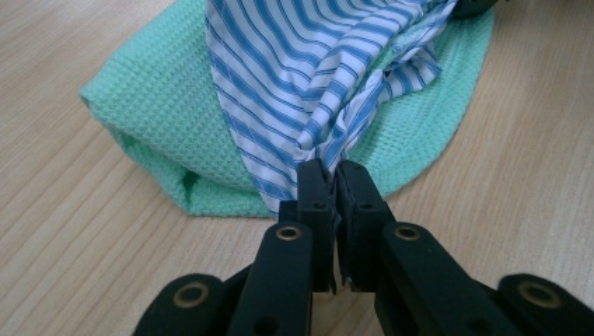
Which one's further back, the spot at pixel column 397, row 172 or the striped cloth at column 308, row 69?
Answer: the striped cloth at column 308, row 69
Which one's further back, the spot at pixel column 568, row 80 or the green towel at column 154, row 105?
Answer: the spot at pixel column 568, row 80
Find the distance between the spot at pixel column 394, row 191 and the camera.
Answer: roughly 11.0 cm
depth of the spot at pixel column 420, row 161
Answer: roughly 11.7 cm
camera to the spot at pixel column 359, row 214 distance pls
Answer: roughly 7.4 cm
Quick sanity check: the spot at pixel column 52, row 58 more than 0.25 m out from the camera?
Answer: no
